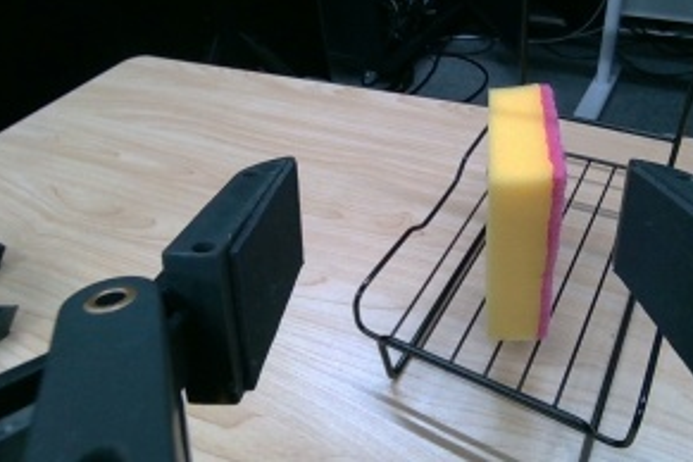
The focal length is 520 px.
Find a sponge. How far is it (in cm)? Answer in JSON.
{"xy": [527, 170], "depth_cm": 19.9}
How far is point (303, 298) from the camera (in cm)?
34.4
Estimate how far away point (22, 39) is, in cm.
107.6
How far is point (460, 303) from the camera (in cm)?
32.8
